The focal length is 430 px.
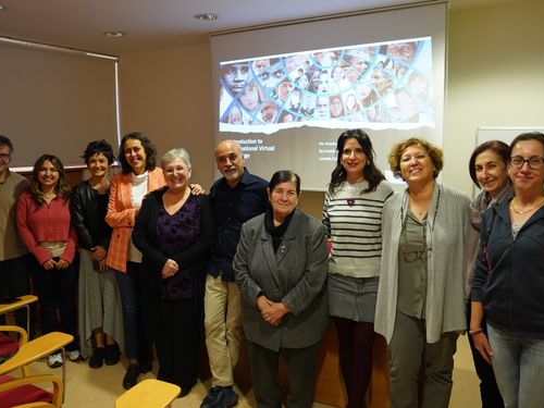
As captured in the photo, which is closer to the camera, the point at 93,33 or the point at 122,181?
the point at 122,181

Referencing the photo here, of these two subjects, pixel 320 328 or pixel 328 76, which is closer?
pixel 320 328

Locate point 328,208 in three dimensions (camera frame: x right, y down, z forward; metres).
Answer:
(0.30, 0.02, 2.34)

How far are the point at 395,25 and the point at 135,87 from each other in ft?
11.5

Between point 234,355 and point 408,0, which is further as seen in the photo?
point 408,0

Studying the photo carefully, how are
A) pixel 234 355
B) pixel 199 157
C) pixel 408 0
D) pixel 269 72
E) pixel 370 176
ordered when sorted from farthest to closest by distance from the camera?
pixel 199 157, pixel 269 72, pixel 408 0, pixel 234 355, pixel 370 176

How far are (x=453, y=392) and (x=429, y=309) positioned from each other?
1.21 m

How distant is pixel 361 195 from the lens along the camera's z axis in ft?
7.40

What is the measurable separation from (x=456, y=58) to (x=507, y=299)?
306 centimetres

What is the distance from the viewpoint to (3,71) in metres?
4.69

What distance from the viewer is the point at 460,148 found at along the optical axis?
4.20 metres

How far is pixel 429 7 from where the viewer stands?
3829 mm

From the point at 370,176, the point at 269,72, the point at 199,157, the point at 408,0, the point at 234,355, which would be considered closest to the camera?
the point at 370,176

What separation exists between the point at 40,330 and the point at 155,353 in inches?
42.7

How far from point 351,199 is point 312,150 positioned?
2372 millimetres

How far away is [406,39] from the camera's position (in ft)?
13.1

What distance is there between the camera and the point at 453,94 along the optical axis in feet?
13.7

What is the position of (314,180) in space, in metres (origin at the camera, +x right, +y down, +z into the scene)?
(0.45, -0.25, 4.59)

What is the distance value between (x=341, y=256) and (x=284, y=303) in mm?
380

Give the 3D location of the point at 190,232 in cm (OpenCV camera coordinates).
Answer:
(-49, 17, 260)

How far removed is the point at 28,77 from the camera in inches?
194

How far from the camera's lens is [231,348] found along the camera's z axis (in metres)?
2.66

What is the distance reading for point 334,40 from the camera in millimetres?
4295
